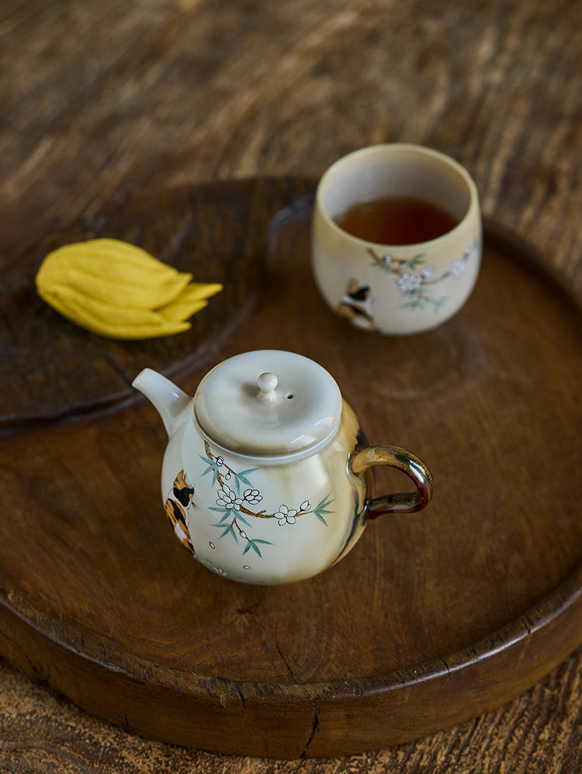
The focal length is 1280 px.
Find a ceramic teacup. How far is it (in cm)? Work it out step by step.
Pixel: (396, 266)
Opposite edges: (393, 334), (398, 143)
Size in pixels = √((398 - 393)² + (334 - 143)²) = 191 px
Real size ≈ 9.6 cm
Depth = focal length × real size / size in pixels = 1280 × 9.6 / 191 = 64.3 cm
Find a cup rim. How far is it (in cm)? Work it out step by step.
Pixel: (396, 149)
Opposite edges: (316, 191), (478, 192)
Size in pixels = √((478 - 316)² + (192 - 191)²) = 162 px
Real size ≈ 8.2 cm
Depth = focal length × real size / size in pixels = 1280 × 8.2 / 162 = 64.8 cm
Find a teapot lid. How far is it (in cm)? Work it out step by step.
Pixel: (268, 404)
Opposite edges: (194, 402), (340, 406)
Size in pixels = √((340 - 194)² + (406 - 402)²) = 146 px
Real size ≈ 5.8 cm
Depth = focal length × real size / size in pixels = 1280 × 5.8 / 146 = 50.8 cm
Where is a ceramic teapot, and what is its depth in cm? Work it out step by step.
Pixel: (270, 468)
Opposite edges: (135, 387), (414, 510)
Size in pixels = √((414 - 135)² + (510 - 387)²) = 305 px
Real size ≈ 12.4 cm
Depth = focal length × real size / size in pixels = 1280 × 12.4 / 305 = 52.0 cm
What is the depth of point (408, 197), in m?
0.674
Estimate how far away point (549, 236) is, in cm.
78.5
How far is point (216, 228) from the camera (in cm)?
72.7
